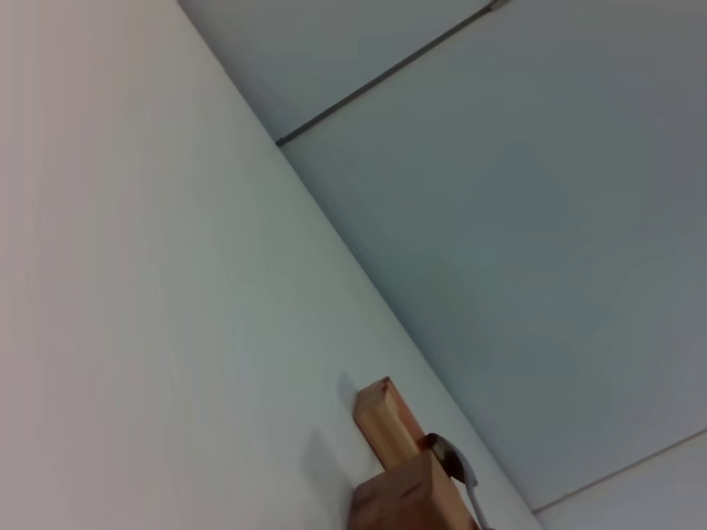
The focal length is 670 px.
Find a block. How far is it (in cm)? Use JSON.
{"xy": [413, 496], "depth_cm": 19.3}
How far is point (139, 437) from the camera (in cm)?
13.4
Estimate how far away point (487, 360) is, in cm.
53.4
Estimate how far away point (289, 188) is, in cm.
40.7
